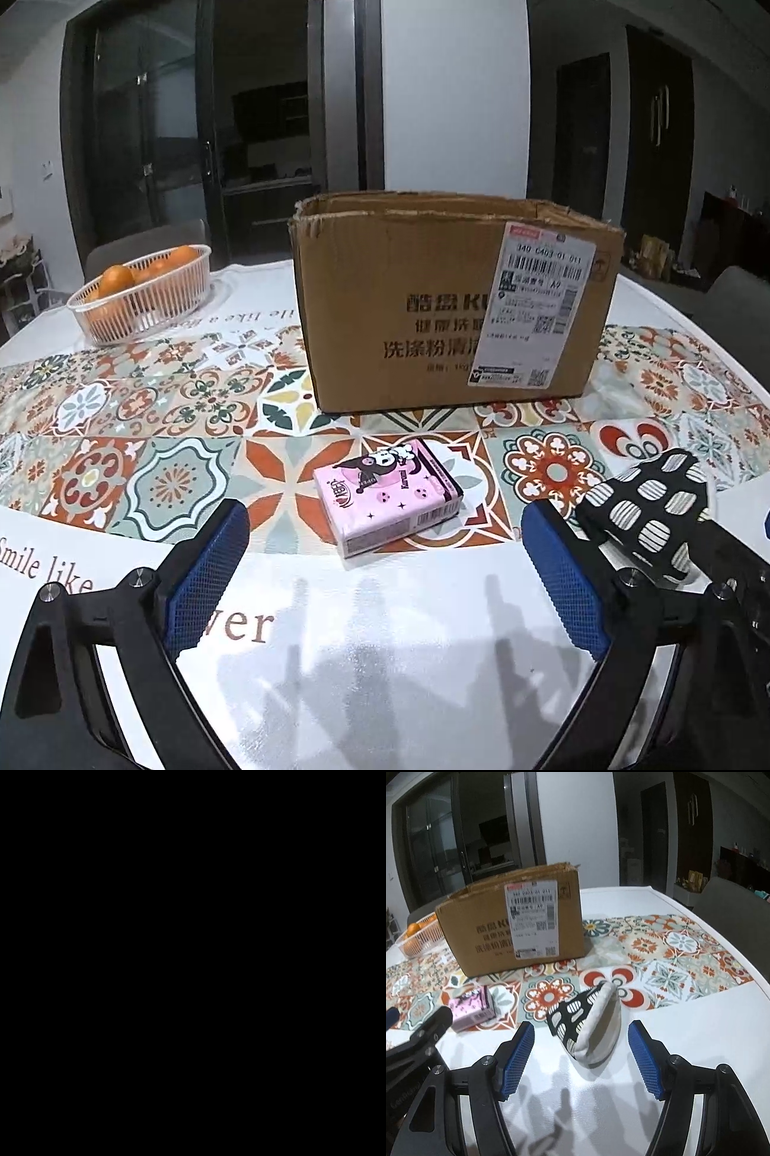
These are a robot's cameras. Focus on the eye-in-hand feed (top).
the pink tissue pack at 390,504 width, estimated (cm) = 6.9
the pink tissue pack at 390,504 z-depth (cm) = 18.1
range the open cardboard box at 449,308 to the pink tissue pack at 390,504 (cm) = 12.8
